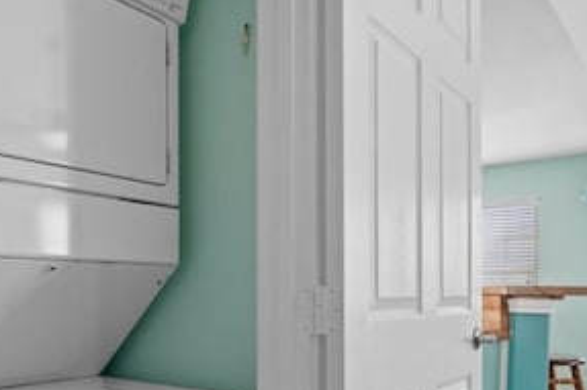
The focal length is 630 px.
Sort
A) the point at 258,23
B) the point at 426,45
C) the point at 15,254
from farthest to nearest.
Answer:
the point at 426,45, the point at 258,23, the point at 15,254

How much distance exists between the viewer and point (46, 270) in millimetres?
1229

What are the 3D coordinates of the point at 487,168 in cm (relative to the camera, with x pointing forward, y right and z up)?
(767, 214, 25)

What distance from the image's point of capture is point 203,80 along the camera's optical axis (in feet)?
5.27

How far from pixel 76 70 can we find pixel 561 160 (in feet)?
22.1

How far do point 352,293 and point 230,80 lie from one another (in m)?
0.62

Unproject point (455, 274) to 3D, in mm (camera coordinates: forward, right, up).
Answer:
(1834, 439, -230)

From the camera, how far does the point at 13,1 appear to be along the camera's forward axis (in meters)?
1.20

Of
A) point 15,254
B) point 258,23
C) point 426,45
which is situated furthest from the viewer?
point 426,45

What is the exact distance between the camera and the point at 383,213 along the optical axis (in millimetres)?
1442

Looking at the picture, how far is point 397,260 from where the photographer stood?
150 cm

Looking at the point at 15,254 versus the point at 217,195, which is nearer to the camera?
the point at 15,254

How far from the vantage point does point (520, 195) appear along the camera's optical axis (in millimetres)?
7435

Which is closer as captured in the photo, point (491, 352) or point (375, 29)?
point (375, 29)

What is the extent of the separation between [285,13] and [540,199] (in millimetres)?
6496

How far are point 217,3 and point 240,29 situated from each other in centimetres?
10

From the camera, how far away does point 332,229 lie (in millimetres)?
1279

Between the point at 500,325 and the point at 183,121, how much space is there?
170cm

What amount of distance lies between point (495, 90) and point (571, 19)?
3.66ft

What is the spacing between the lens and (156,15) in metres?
1.53

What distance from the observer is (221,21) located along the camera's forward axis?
63.2 inches

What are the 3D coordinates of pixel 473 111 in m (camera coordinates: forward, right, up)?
(2.07, 0.53, 0.24)

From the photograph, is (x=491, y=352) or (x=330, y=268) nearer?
(x=330, y=268)
